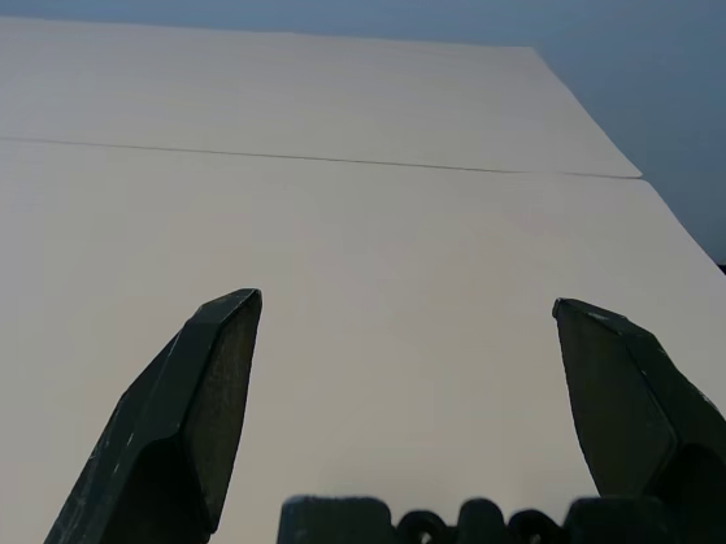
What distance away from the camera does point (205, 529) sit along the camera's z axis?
8.7 cm

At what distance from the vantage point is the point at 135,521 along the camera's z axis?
6.9cm

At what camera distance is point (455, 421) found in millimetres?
219

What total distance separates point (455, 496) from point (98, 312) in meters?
0.219

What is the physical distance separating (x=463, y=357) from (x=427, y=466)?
0.066 m

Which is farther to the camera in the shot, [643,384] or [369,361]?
[369,361]

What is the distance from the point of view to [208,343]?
92 mm

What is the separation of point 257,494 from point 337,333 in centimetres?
9.6

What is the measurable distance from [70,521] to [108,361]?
21.4 cm

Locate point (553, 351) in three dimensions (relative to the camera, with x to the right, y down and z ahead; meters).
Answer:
(0.096, 0.040, 0.254)

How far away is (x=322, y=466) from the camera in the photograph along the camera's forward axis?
203 mm

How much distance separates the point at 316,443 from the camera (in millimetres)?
213

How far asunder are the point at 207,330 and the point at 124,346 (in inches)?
7.76

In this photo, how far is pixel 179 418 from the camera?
0.077m

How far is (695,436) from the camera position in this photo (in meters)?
0.075

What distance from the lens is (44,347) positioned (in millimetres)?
265

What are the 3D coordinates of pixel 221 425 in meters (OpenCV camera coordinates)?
(-0.026, 0.028, 0.093)

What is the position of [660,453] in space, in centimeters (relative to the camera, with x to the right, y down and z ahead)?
(4.7, 2.9, 7.9)

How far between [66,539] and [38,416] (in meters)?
0.201
